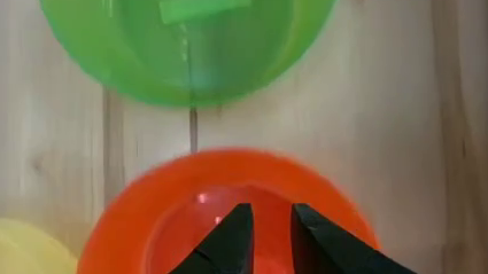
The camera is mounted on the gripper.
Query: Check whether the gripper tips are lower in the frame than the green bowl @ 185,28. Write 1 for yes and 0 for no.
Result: 1
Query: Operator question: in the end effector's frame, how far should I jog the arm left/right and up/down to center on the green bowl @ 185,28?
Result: left by 4.0cm, up by 5.3cm
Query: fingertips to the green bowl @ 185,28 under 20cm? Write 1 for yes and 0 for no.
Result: 1
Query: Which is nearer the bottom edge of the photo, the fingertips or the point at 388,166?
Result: the fingertips
